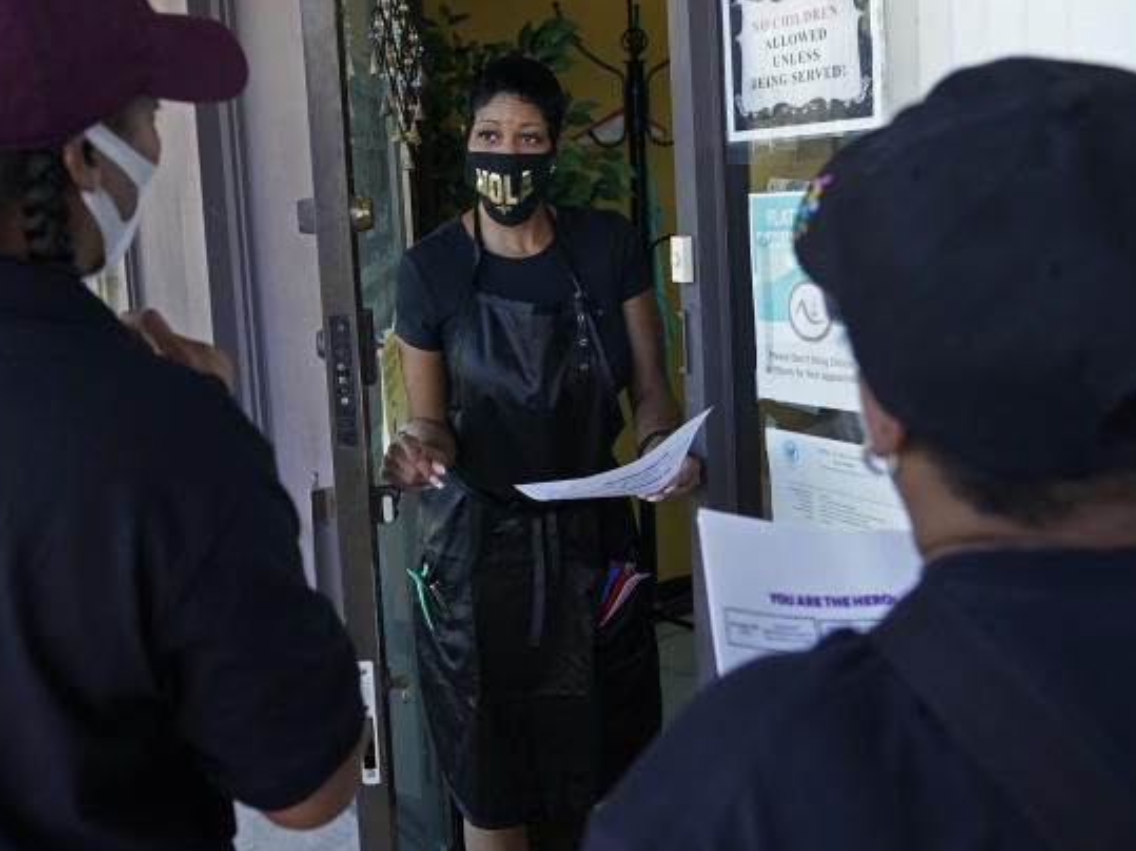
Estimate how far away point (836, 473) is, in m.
2.211
